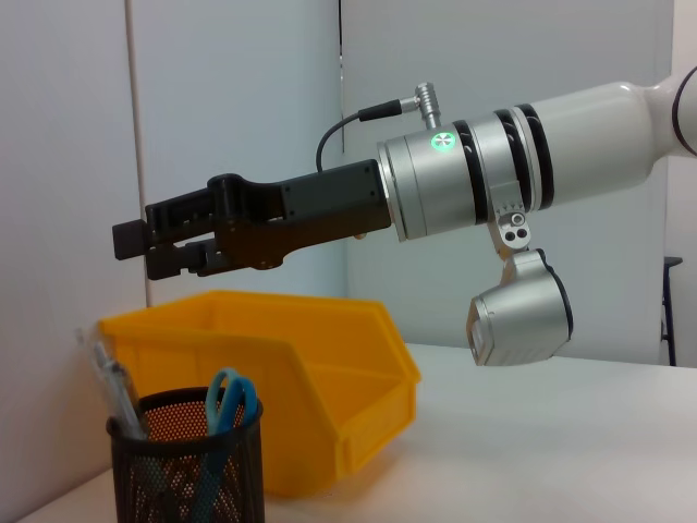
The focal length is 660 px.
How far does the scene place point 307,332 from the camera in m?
0.590

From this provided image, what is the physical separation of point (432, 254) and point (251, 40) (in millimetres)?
366

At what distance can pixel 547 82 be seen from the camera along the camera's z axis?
0.792m

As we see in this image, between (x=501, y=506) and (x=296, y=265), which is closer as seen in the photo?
(x=501, y=506)

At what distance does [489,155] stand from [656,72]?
20.35 inches

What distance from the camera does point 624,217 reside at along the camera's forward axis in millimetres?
781

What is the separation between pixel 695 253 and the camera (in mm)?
2397

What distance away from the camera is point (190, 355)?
48.8 centimetres

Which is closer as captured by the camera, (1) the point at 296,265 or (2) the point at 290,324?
(2) the point at 290,324

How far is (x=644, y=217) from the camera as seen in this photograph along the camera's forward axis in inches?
30.37

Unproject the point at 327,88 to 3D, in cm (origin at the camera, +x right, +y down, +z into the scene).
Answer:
(-1.8, -22.8, 86.1)

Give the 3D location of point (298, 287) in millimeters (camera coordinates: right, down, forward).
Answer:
(-53, 28, 825)

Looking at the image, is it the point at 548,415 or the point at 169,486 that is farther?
the point at 548,415

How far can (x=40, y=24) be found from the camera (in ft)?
1.527

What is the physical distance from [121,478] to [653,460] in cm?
40.5

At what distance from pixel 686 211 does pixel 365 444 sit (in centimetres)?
231.4

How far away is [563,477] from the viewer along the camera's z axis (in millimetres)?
501
